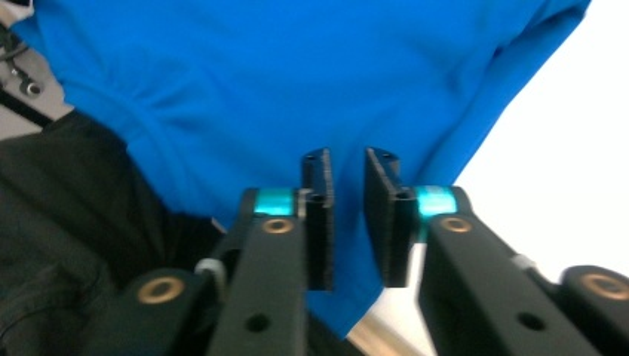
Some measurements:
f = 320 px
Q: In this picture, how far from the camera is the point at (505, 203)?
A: Looks like 16.4 cm.
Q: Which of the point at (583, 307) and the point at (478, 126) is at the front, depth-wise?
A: Should be the point at (583, 307).
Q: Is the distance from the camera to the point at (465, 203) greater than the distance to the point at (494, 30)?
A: No.
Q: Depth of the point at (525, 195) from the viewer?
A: Estimated at 16.1 cm.
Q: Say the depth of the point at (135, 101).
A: About 19.3 cm.
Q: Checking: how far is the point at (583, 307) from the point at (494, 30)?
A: About 14.9 cm, straight-line.
